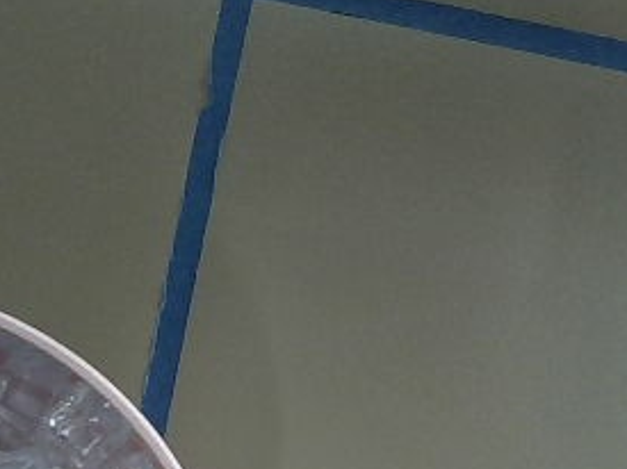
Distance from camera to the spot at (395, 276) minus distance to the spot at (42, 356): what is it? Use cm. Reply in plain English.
The distance from the camera to the spot at (395, 276) minus the distance to the spot at (42, 356) comes out to 8.4 cm.

